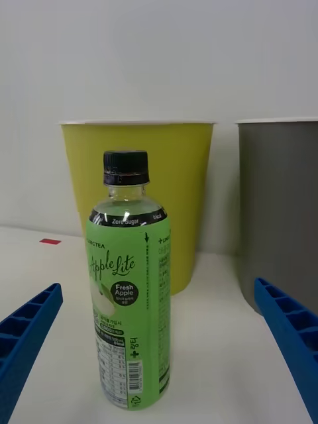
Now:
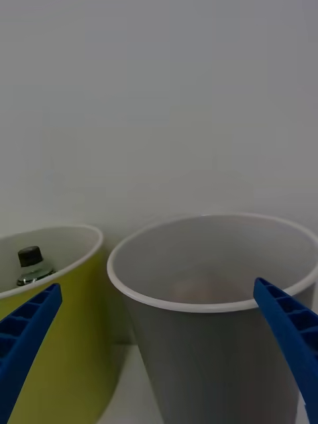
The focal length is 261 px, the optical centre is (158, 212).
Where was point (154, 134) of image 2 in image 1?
[275, 30]
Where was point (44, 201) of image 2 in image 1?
[148, 92]
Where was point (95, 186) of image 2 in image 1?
[202, 80]
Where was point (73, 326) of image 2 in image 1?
[189, 178]
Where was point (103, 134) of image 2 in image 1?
[223, 26]
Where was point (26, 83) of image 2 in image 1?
out of view
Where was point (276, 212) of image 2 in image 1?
out of view
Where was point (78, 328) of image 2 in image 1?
[191, 184]
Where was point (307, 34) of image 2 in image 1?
out of view
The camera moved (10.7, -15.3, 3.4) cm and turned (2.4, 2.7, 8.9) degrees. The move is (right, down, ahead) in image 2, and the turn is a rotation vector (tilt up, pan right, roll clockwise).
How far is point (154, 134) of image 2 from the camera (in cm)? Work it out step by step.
In image 1: (275, 30)
Lens distortion: too large to triangulate
Estimated depth ≈ 33.0 cm
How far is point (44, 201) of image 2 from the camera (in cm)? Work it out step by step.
In image 1: (148, 92)
Lens distortion: small
With the camera's turn undone = (148, 92) rotated by (-2.4, -2.7, -8.9) degrees = (119, 108)
Shift in y = 108 − 201 = -93 px
Pixels from centre = 108 − 212 = -104 px
Depth = (focal length × move down − pixels from centre × move ahead) / shift = (261 × (-15.3) − (-104) × 3.4) / (-93) = (-3993.3 − (-353.6)) / (-93) = -3639.7 / (-93) = 39.1 cm
